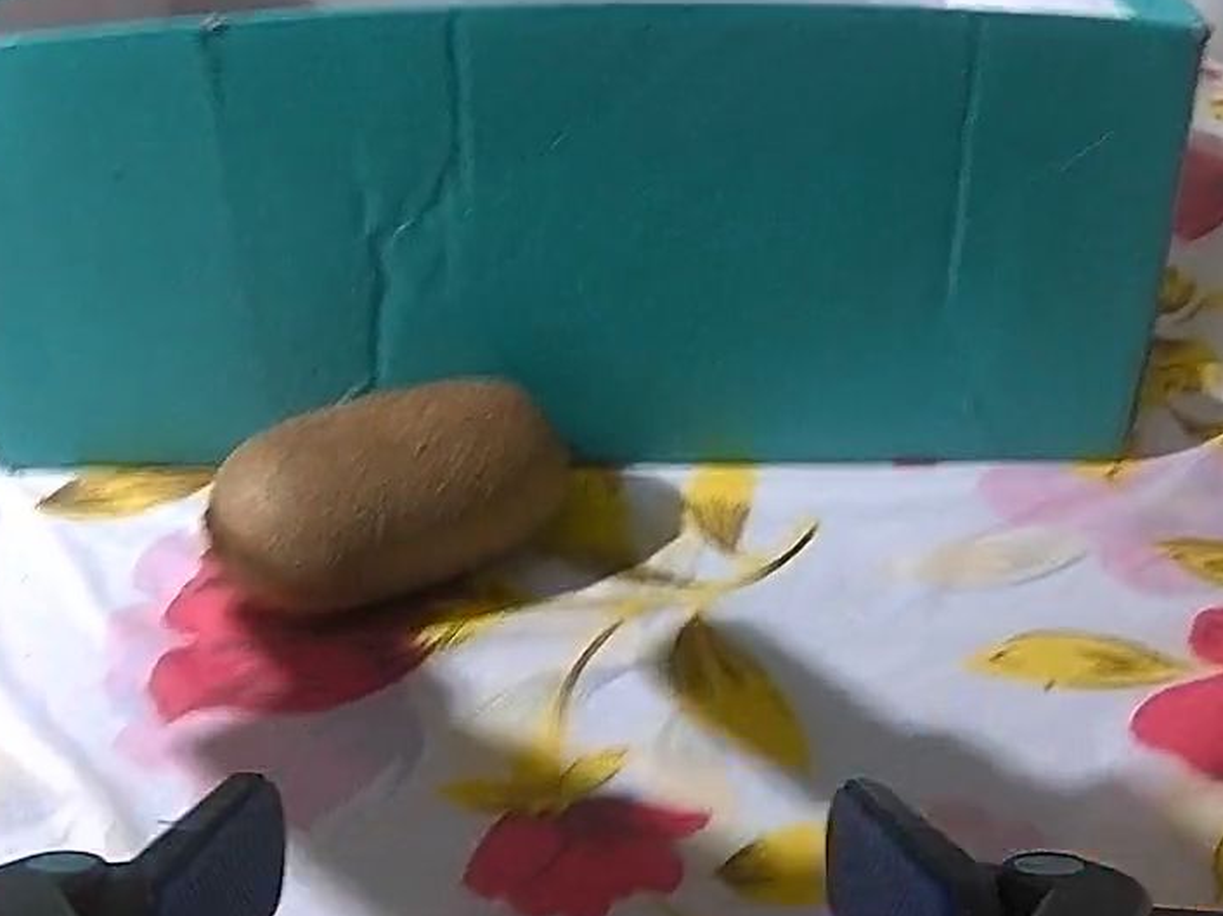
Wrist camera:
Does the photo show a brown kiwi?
yes
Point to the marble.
no marble in this image
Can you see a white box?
no
